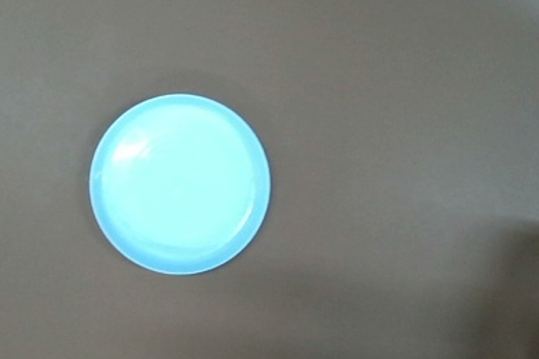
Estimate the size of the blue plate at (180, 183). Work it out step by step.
True span ≈ 18.9 cm
Edges: (90, 184), (271, 184)
Span in pixels = 271 − 90 = 181 px
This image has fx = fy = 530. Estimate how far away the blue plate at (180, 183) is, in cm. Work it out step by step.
Distance = focal length × true span ÷ span in pixels = 530 × 18.9 ÷ 181 = 55.3 cm
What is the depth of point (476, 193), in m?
0.590
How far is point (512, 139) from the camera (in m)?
0.586
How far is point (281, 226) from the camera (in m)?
0.581
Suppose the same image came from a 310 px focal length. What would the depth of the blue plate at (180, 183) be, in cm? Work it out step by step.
Distance = focal length × true span ÷ span in pixels = 310 × 18.9 ÷ 181 = 32.4 cm
